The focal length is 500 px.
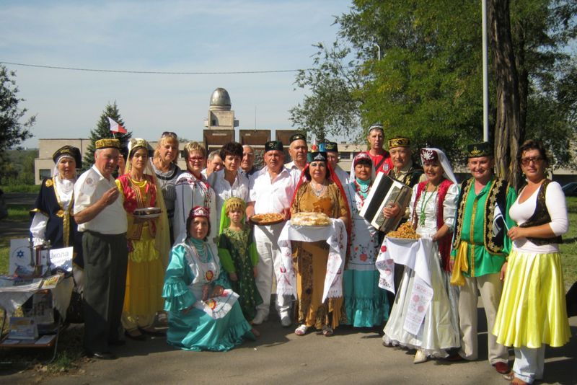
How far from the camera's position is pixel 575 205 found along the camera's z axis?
1214 inches

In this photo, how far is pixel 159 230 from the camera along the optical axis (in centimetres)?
564

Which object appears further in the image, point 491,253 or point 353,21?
point 353,21

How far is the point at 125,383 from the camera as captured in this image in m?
4.38

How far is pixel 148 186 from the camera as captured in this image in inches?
216

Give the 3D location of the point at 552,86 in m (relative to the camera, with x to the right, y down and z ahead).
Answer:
(9.60, -3.86, 18.33)

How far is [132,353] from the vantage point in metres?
5.10

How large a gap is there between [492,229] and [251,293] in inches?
111

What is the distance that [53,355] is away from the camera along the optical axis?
4859mm

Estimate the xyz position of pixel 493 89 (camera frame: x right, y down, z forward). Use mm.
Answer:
(5848, -2929, 14383)

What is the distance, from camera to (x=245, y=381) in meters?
4.41

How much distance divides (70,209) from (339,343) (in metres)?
3.25

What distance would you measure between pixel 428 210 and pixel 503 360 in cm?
153

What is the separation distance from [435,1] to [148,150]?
8.80 meters

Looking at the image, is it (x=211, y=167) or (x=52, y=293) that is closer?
(x=52, y=293)

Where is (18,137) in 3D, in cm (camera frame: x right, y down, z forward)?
(-1260, -257, 2353)

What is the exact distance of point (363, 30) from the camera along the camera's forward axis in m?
24.1

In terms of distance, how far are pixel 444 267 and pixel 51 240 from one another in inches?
164

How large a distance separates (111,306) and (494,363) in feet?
12.1

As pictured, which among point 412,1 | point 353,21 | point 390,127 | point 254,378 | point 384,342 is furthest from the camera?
point 353,21

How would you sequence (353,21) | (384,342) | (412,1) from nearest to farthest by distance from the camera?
(384,342) → (412,1) → (353,21)

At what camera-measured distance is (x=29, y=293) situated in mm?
4652
